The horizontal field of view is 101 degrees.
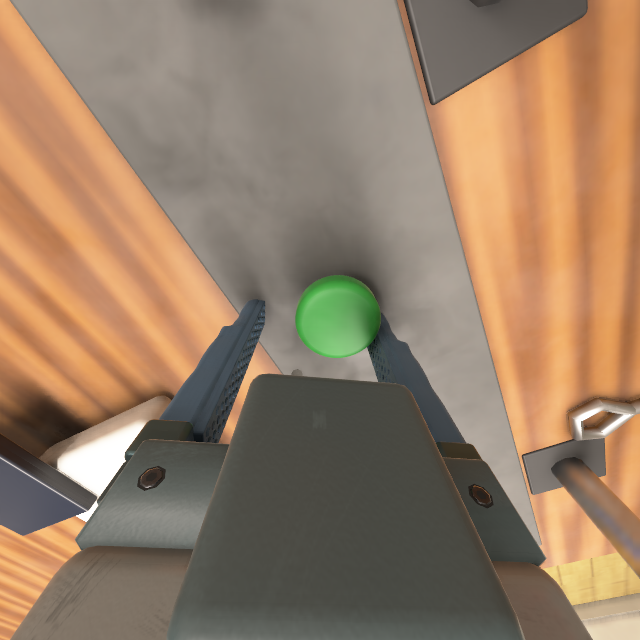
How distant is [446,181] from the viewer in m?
0.142

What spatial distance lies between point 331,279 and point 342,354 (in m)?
0.040

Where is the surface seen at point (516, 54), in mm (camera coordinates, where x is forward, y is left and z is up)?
(118, -89, 121)

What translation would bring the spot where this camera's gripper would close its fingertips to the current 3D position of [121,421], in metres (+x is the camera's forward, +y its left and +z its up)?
(0.022, 0.142, -0.076)

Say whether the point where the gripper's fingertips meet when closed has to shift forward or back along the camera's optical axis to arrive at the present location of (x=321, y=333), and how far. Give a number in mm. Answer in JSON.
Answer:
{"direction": "back", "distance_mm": 36}

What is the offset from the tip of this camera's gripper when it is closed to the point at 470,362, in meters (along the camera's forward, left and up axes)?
(0.017, -0.110, -0.032)

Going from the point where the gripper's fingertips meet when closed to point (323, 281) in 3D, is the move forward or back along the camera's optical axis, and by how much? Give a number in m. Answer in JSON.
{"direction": "back", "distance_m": 0.042}

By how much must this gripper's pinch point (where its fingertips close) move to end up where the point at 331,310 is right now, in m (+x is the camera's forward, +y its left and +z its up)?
(-0.041, -0.009, 0.003)

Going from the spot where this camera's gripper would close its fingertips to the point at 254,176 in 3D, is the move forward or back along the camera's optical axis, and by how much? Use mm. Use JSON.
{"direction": "back", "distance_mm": 36}

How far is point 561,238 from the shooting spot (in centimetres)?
15.6

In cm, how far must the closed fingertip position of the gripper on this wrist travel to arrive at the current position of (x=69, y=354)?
18.1

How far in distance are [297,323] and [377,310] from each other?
0.132 ft

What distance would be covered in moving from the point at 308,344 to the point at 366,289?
41mm

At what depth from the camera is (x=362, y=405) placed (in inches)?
1.76

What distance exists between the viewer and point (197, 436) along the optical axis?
2.91 inches

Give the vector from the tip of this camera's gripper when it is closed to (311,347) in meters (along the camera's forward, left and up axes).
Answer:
(-0.032, 0.001, -0.016)

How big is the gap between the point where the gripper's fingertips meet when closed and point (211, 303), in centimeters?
6.9

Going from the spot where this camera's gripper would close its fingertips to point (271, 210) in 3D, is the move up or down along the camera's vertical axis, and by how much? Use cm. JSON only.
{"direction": "up", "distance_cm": 5.7}

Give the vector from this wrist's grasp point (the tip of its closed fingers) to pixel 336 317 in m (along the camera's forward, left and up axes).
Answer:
(-0.040, -0.011, -0.001)

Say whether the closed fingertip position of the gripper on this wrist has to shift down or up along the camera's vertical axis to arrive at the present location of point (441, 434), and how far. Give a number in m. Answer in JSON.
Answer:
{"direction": "down", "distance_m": 0.038}
